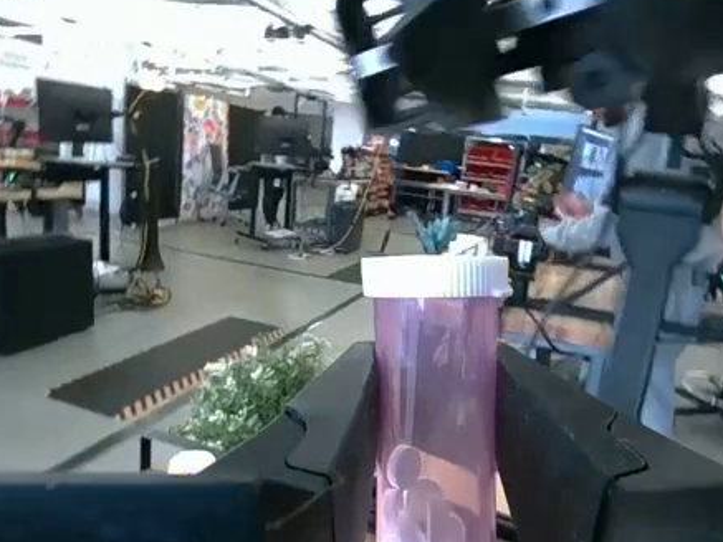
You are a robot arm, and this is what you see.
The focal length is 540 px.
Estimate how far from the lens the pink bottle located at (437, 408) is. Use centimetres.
9.5 cm
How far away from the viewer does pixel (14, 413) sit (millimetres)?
2381 mm
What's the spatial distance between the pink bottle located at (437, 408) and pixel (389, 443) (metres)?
0.012 m
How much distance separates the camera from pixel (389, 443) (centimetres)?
9.8 cm
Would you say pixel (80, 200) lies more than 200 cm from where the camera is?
Yes
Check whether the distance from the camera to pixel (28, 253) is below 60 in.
No
